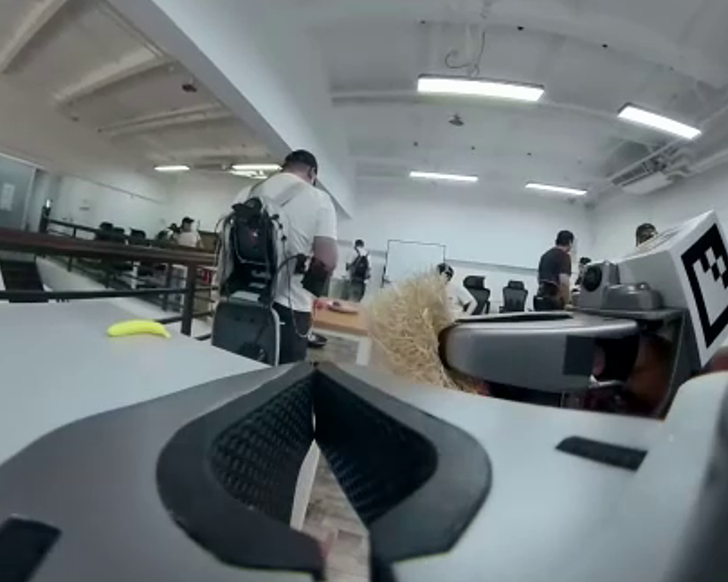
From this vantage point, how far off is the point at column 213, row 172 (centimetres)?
Approx. 508 cm
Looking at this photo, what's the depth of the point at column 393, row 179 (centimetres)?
Approx. 565 cm
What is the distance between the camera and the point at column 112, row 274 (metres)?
Approx. 3.37 m
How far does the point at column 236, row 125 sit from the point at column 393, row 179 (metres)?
Approx. 3.48 m
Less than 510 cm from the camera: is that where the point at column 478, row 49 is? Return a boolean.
True
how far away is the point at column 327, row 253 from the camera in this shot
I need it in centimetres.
Approx. 121 cm
